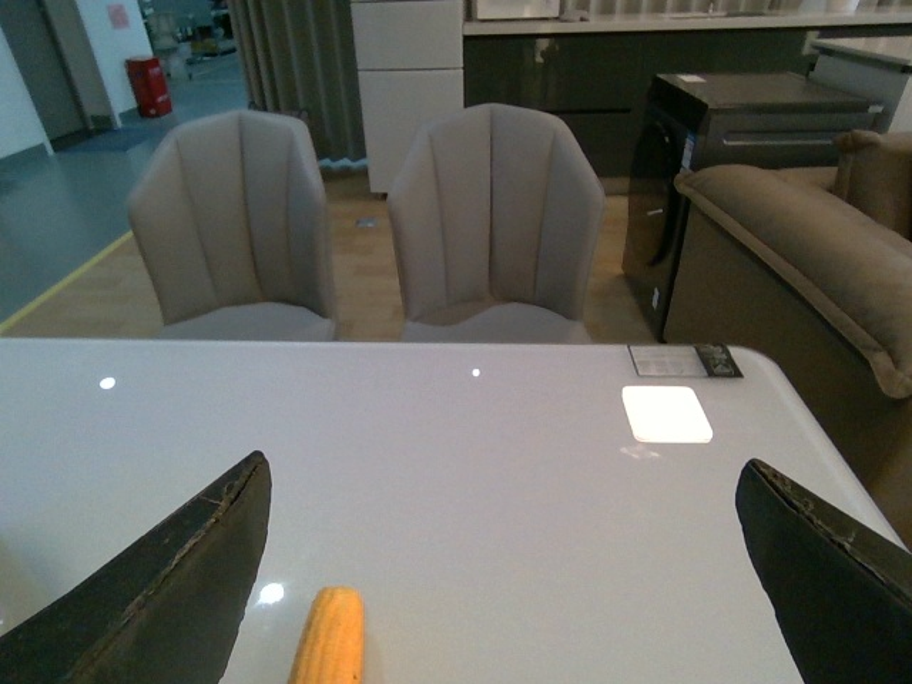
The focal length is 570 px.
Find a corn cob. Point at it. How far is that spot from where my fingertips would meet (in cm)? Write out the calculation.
Where the fingertips would meet: at (501, 476), depth: about 10.0 cm
Corn cob: at (329, 637), depth: about 37.3 cm
Ahead = object depth - fingertip depth = 37.3 - 10.0 = 27.3 cm
Right of the fingertips: about -9.2 cm
Down from the fingertips: about 16.9 cm
Total distance = sqrt(ahead^2 + right^2 + down^2) = sqrt(27.3^2 + (-9.2)^2 + 16.9^2) = 33.4 cm
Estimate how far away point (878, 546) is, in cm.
7.6
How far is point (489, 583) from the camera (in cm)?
47.5
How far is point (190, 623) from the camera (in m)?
0.075
